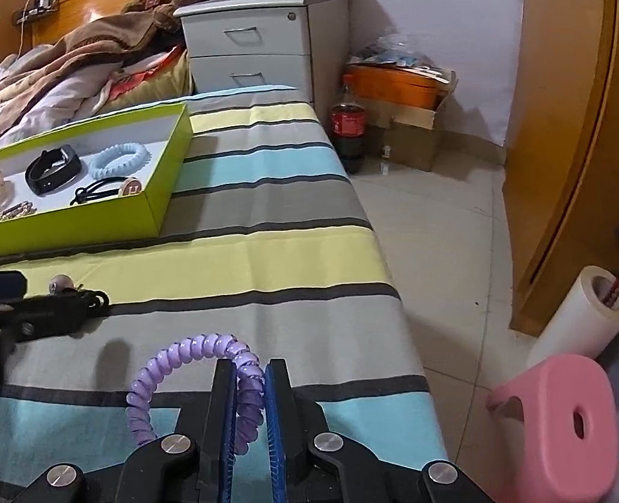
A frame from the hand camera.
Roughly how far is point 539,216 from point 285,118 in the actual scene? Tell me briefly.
Estimated: 0.584 m.
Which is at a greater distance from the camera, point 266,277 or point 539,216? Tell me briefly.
Looks like point 539,216.
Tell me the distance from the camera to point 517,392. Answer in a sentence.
It's about 0.531 m away.
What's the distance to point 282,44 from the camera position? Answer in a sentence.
I'd estimate 0.872 m.
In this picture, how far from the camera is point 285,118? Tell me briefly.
0.334 m, roughly.
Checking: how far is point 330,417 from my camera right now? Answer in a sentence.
The depth is 0.133 m.
